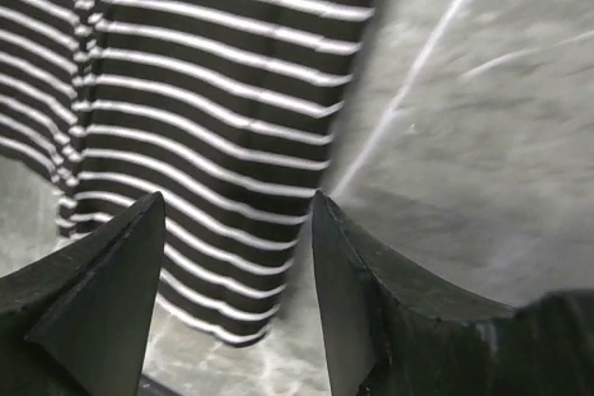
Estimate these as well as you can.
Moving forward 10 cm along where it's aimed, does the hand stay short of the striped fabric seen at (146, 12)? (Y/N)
N
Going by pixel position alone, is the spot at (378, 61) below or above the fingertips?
above
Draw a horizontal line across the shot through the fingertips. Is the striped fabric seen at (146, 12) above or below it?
above
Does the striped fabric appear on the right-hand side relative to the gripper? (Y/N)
N
